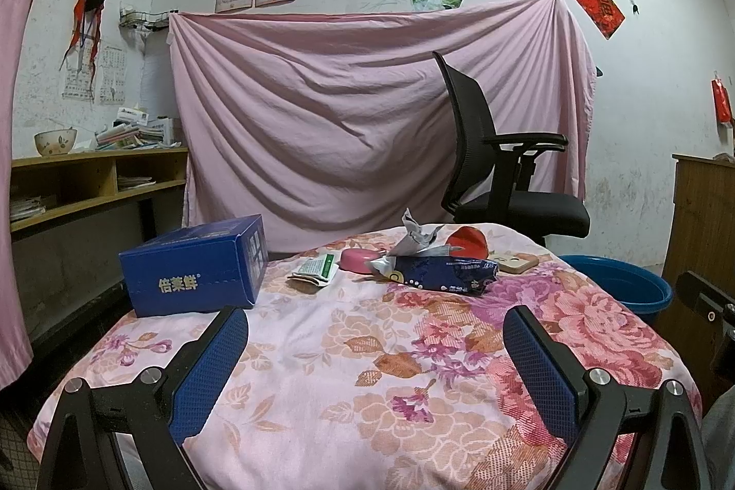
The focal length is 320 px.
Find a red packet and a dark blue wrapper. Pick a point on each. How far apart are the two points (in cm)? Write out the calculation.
Red packet: pixel (468, 238), depth ≈ 44.5 cm
Dark blue wrapper: pixel (445, 275), depth ≈ 33.8 cm
Difference in the image plane ≈ 6.9 cm
Depth difference = 44.5 − 33.8 = 10.7 cm
Distance = √(difference in the image plane² + depth difference²) = √(6.9² + 10.7²) = 12.7 cm
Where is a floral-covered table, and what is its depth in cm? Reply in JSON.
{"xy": [371, 366], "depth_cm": 22.6}
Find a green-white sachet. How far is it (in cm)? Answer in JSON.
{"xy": [317, 270], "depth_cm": 38.5}
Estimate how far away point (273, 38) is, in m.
1.116
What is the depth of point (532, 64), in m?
1.208
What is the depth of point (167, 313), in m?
0.267
